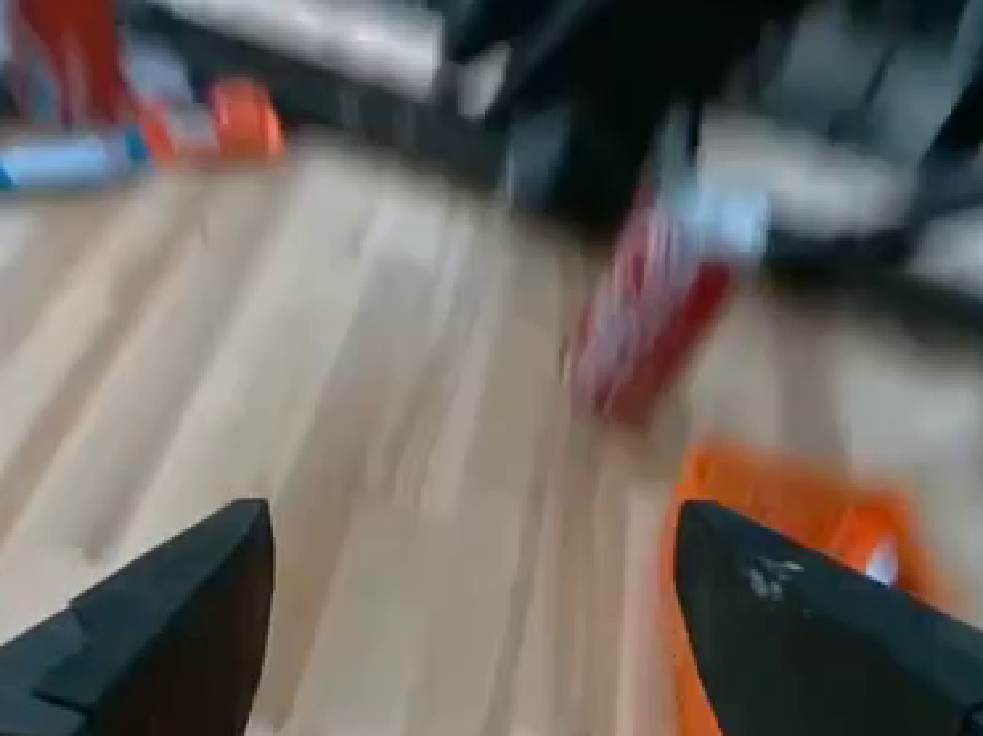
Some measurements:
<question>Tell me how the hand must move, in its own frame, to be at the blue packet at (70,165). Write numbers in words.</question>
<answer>Left twenty centimetres, then up one centimetre, then forward forty centimetres.</answer>
